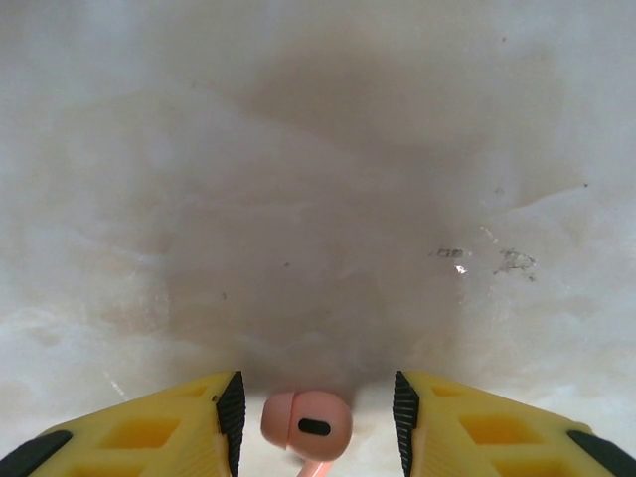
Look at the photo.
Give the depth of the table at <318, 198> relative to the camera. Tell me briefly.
About 8.1 cm from the camera.

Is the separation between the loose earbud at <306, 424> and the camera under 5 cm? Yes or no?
no

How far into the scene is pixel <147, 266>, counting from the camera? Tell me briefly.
Looks like 8.5 cm.

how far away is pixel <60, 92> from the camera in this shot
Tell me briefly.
7.3 cm or so.

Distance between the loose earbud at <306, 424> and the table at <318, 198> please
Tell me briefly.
~5.1 cm

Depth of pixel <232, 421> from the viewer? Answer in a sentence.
The depth is 8.2 cm.

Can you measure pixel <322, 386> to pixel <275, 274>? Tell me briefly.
Estimated: 3.2 cm.

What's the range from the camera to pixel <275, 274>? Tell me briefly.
Around 8.7 cm.

